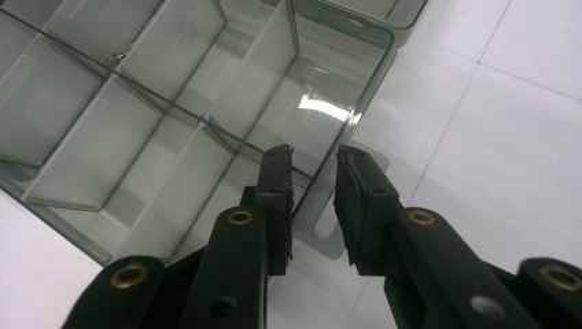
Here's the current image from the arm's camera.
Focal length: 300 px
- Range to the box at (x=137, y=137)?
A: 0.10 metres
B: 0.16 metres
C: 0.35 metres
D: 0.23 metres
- B
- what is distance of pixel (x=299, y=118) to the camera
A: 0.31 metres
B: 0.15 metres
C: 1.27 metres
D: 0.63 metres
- B
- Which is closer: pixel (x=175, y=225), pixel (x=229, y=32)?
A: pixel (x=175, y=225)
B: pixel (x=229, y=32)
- A
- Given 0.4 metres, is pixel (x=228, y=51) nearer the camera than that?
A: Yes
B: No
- A
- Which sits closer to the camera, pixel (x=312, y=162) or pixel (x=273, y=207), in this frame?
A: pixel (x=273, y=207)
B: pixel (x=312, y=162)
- A
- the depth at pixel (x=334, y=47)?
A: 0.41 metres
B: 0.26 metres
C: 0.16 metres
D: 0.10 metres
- C
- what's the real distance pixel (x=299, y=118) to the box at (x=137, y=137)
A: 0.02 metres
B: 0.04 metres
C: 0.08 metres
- C
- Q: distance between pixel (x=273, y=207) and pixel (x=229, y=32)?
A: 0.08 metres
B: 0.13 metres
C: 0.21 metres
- B
